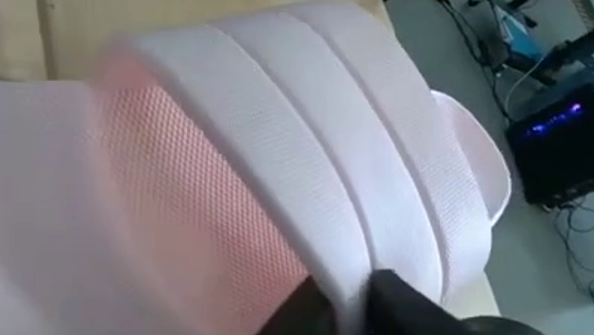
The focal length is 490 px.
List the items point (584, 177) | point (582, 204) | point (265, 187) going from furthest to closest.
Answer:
1. point (582, 204)
2. point (584, 177)
3. point (265, 187)

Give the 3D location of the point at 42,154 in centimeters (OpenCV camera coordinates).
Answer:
(-7.1, -0.3, 13.7)

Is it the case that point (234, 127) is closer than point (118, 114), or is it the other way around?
point (234, 127)

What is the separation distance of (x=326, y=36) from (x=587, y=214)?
3268 mm

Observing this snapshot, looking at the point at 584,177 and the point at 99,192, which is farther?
the point at 584,177

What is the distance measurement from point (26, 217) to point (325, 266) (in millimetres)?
84

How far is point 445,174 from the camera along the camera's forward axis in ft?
0.402

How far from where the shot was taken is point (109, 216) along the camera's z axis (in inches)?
5.47

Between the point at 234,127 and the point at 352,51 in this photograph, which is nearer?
the point at 234,127

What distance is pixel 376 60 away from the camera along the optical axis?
0.418 ft

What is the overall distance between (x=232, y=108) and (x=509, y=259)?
2427mm

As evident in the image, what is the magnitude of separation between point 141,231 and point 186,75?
56 mm

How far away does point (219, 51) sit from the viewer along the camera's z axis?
0.110 meters

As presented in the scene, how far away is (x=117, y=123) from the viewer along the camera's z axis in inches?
5.47

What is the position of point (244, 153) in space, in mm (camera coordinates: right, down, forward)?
(-10, -3, 96)

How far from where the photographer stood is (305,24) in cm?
12.7

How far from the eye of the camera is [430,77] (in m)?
2.537

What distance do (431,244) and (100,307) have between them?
0.088 metres

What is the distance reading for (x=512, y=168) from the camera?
2.771m

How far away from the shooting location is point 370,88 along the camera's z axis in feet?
0.399

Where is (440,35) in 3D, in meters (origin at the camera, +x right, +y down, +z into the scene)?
(0.823, -0.752, 2.822)

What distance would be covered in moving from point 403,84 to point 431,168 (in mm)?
23

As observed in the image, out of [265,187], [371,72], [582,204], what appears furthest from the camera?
[582,204]
